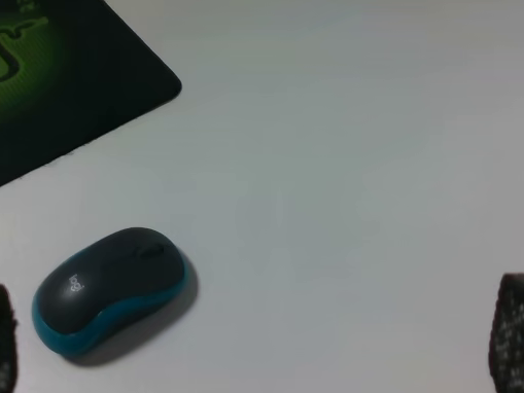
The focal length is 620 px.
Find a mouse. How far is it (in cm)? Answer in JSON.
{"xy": [111, 291], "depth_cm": 37.0}
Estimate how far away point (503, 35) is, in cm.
53.1
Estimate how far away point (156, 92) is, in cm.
51.7
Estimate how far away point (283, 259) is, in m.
0.414
